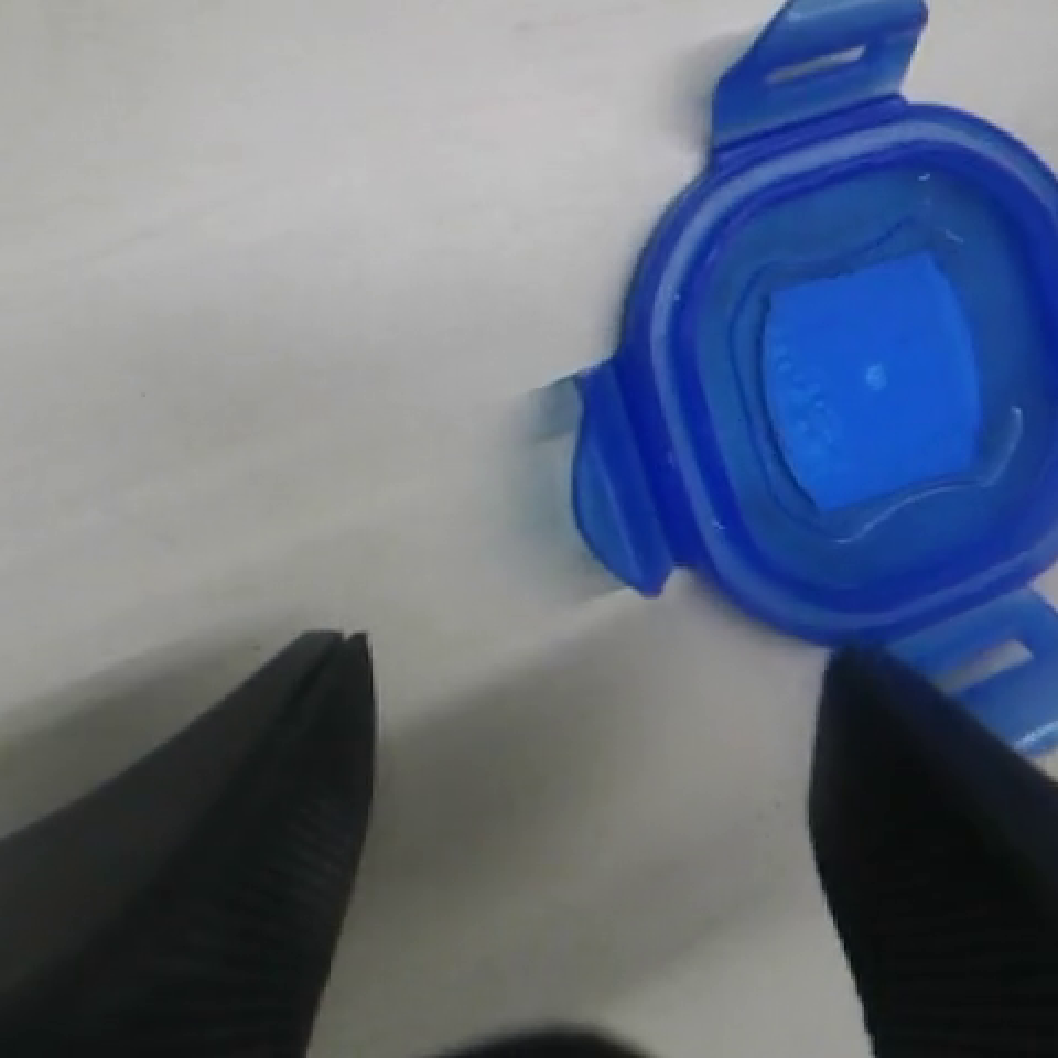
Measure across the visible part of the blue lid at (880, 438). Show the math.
True span ≈ 8.0 cm
Endpoints: (794, 634), (1013, 140)
Span in the image = √((1013 − 794)² + (634 − 140)²) = 540 px
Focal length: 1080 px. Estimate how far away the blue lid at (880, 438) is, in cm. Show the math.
Depth = focal length × true span / span in the image = 1080 × 8.0 / 540 = 16.0 cm
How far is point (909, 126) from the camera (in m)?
0.157
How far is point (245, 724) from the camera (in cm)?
9.2
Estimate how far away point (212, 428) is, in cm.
14.3
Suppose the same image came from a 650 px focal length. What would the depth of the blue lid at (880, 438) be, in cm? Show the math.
Depth = focal length × true span / span in the image = 650 × 8.0 / 540 = 9.6 cm
